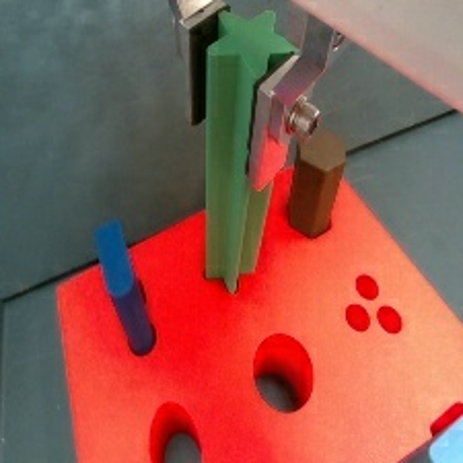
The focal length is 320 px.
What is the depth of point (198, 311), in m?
0.21
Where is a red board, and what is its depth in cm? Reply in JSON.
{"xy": [396, 379], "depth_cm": 18.6}
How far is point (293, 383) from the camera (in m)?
0.22
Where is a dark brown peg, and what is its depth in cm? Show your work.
Location: (315, 190)
Edges: (292, 179), (339, 186)
Apparent span = √((339 - 292)² + (186 - 179)²) = 48 px
Physical span ≈ 3.1 cm
Distance from the camera = focal length · physical span / apparent span = 320 · 3.1 / 48 = 20.7 cm
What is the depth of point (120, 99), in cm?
28.9
